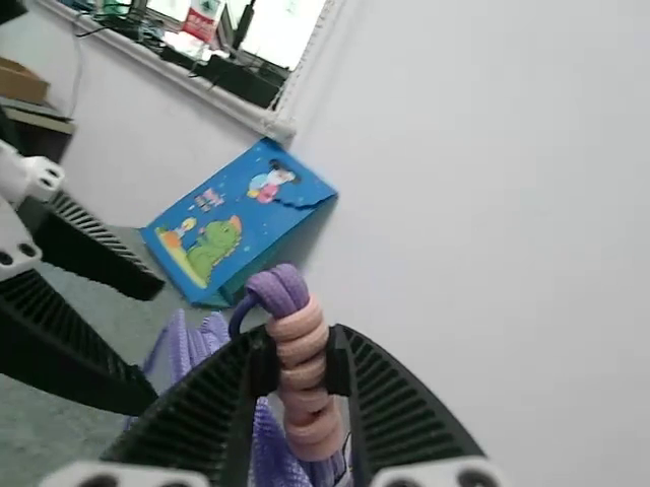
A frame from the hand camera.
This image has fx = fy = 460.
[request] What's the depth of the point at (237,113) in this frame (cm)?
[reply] 79.8 centimetres.
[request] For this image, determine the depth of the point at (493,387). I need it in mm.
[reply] 542 millimetres.
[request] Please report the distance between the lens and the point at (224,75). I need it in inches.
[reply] 33.4 inches.
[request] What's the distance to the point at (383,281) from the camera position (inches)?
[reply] 25.0 inches.
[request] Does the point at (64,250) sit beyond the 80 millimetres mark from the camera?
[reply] Yes.
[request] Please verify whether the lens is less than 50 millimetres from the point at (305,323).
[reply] No.
